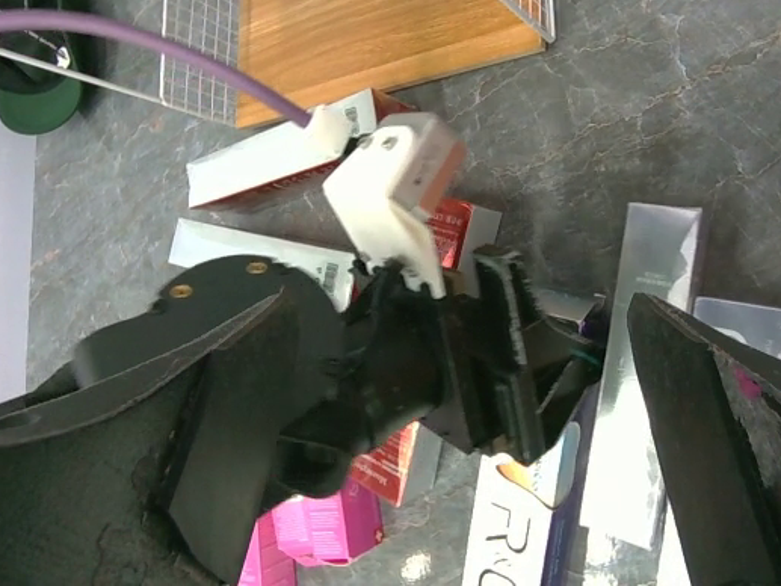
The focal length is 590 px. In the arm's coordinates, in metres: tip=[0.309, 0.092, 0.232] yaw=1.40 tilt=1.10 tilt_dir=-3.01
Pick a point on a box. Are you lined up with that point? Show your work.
Box: at (289, 154)
Spot straight below the gripper: (663, 310)
Offset right in the image ≈ -0.237 m
Offset up in the image ≈ 0.111 m
Image right, in the arm's axes = (cos(yaw), sin(yaw)) = (cos(1.40), sin(1.40)) = (0.170, 0.985)
Image up, in the arm's axes = (-sin(yaw), cos(yaw)) = (-0.985, 0.170)
Move = offset right · image right + offset up · image up = -0.237 · (0.170, 0.985) + 0.111 · (-0.985, 0.170) = (-0.150, -0.215) m
Goal = tip + move = (0.309, 0.092) + (-0.150, -0.215) = (0.159, -0.123) m
Distance to move = √((-0.150)² + (-0.215)²) = 0.262 m
Lined up (within 0.02 m)? 0.262 ≥ 0.02, so no
